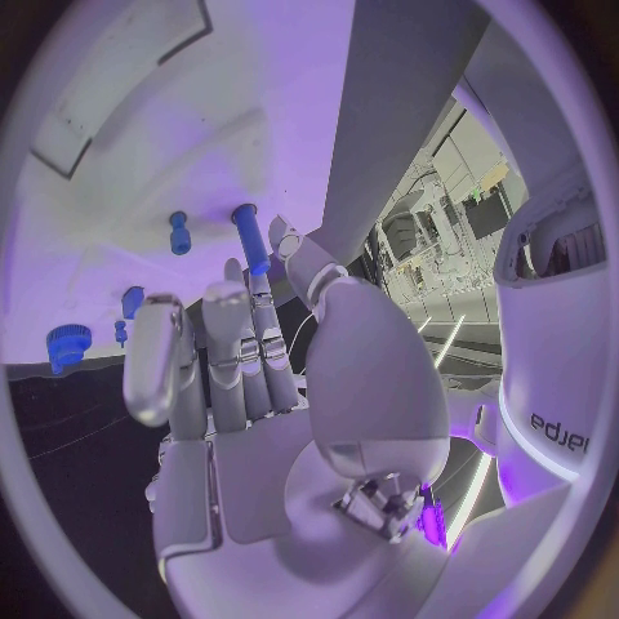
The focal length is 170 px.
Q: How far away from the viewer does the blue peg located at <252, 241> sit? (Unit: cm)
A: 11.7 cm.
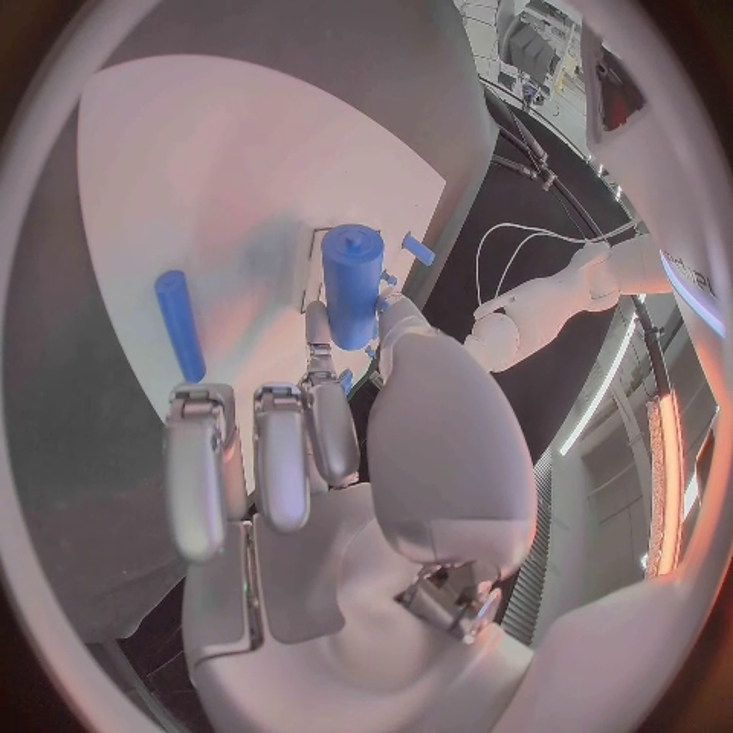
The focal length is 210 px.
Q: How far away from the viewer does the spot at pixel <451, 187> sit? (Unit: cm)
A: 30.1 cm.
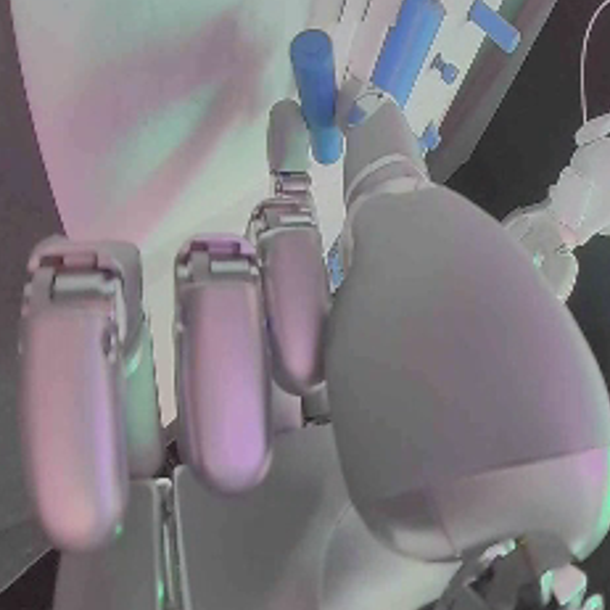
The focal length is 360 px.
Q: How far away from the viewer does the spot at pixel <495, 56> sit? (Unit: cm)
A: 38.9 cm.
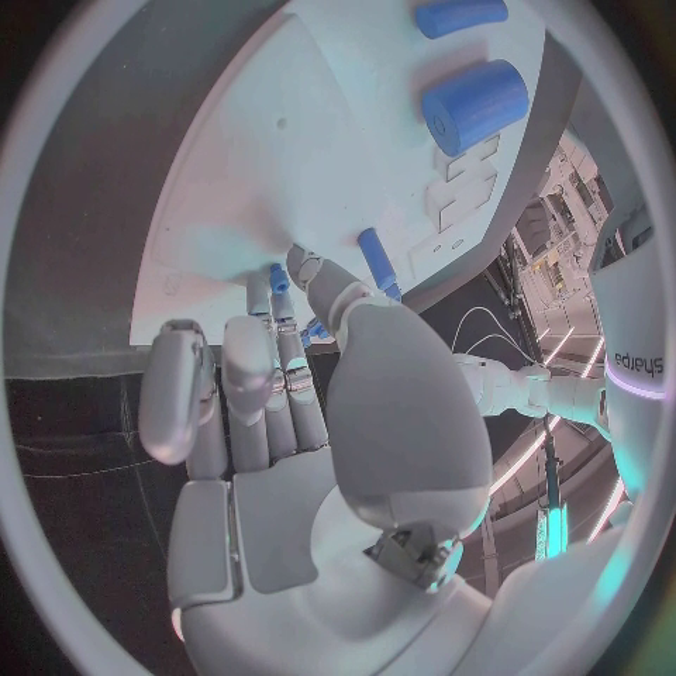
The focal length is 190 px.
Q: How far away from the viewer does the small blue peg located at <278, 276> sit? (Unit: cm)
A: 12.5 cm.
